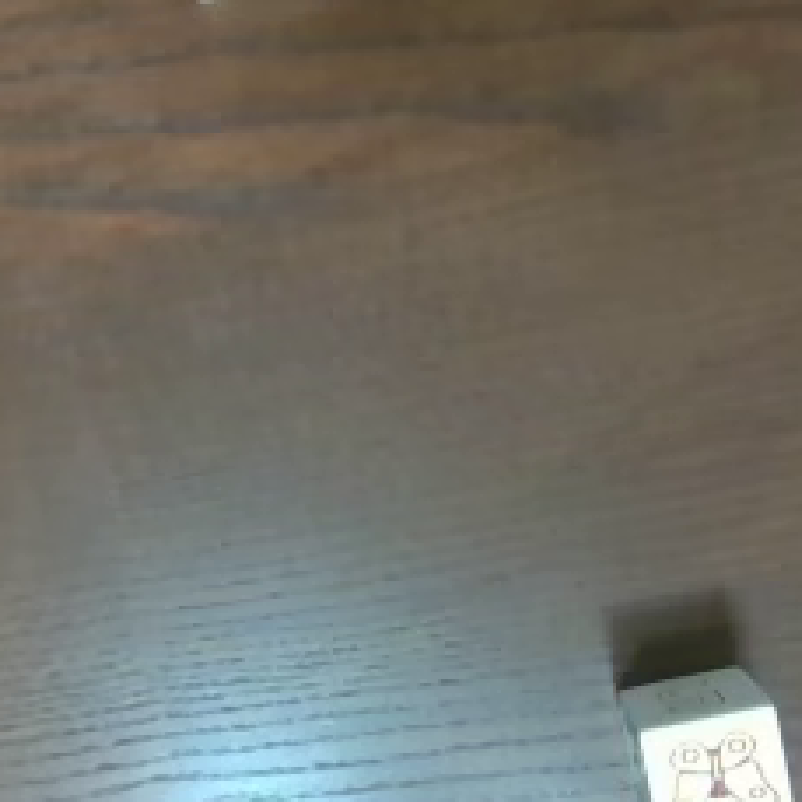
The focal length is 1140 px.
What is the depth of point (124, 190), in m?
0.267
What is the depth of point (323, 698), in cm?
28.5
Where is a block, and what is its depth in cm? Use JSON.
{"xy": [702, 716], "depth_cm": 24.8}
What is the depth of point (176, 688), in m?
0.287
